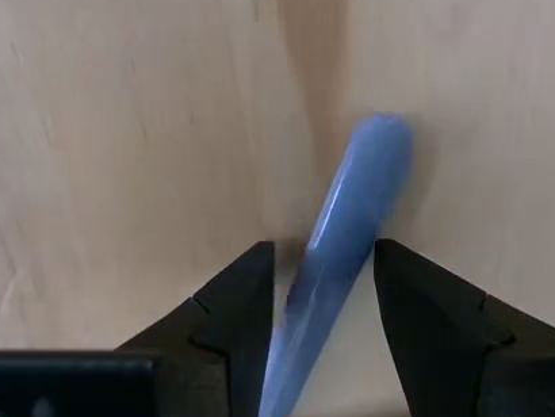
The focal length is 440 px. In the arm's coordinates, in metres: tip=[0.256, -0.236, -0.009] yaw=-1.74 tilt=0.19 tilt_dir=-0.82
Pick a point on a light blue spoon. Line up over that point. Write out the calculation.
Light blue spoon: at (344, 215)
Where the gripper would land: (329, 261)
Offset right in the image ~ 0.004 m
Offset up in the image ~ 0.012 m
Image right, in the arm's axes = (cos(yaw), sin(yaw)) = (cos(-1.74), sin(-1.74)) = (-0.168, -0.986)
Image up, in the arm's axes = (-sin(yaw), cos(yaw)) = (0.986, -0.168)
Move = offset right * image right + offset up * image up = 0.004 * (-0.168, -0.986) + 0.012 * (0.986, -0.168) = (0.011, -0.006) m
Goal = tip + move = (0.256, -0.236) + (0.011, -0.006) = (0.267, -0.242) m
Length of the move = sqrt(0.011**2 + (-0.006)**2) = 0.013 m
Lined up to begin with (within 0.02 m)? 0.013 < 0.02, so yes
